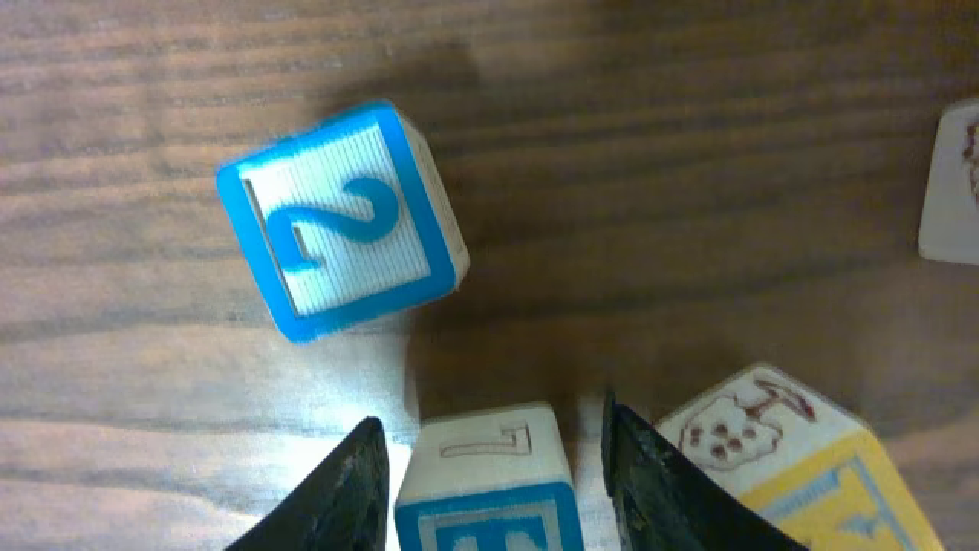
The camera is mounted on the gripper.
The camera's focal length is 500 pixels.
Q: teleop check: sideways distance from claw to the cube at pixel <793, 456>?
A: Close to 1.9 inches to the right.
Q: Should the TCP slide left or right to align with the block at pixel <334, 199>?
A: Should be left.
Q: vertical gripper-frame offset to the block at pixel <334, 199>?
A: Roughly 2.0 inches up.
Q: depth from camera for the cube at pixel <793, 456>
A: Looks like 3.1 inches.
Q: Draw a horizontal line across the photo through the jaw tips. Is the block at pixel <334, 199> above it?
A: Yes.
